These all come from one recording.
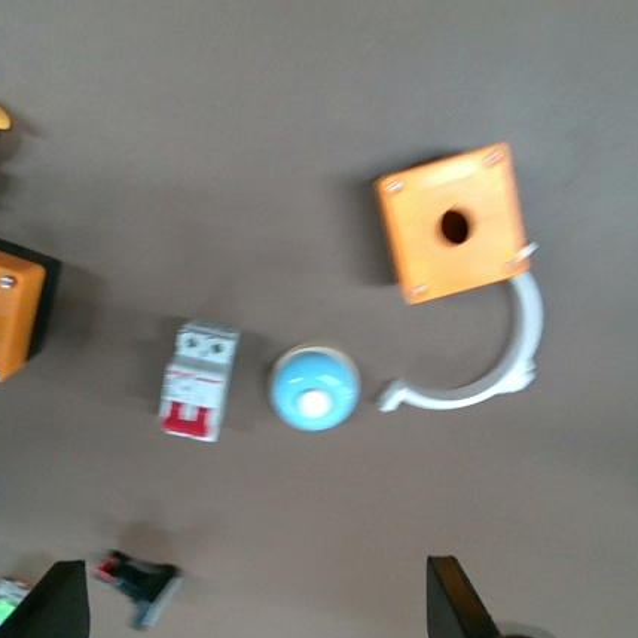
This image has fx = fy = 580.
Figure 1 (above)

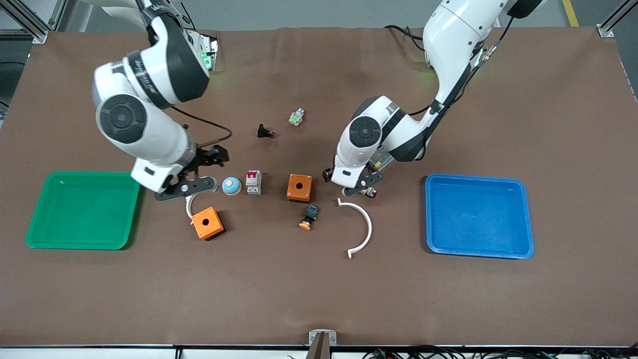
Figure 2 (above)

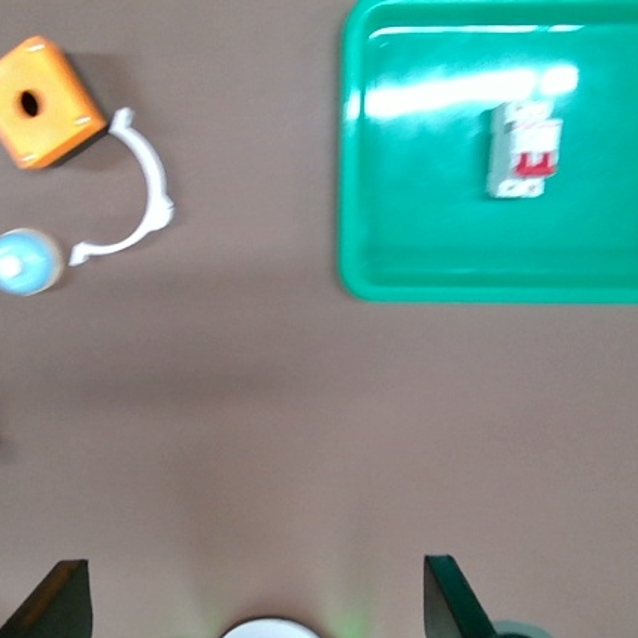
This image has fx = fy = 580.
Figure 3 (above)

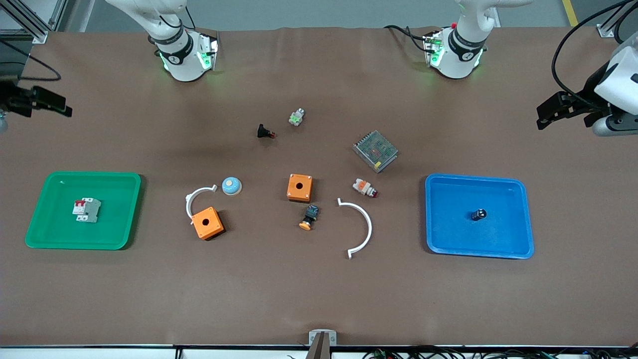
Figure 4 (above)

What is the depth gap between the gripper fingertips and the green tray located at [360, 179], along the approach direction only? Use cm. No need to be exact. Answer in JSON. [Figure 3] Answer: {"estimate_cm": 38}
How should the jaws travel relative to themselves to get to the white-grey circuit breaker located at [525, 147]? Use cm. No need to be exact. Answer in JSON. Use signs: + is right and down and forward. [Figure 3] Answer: {"right_cm": 20, "down_cm": -19, "forward_cm": 32}
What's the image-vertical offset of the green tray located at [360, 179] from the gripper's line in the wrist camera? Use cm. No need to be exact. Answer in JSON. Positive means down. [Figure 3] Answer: {"down_cm": -18}
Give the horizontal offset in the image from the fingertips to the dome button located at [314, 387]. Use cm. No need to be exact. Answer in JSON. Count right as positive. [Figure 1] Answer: {"right_cm": 3}
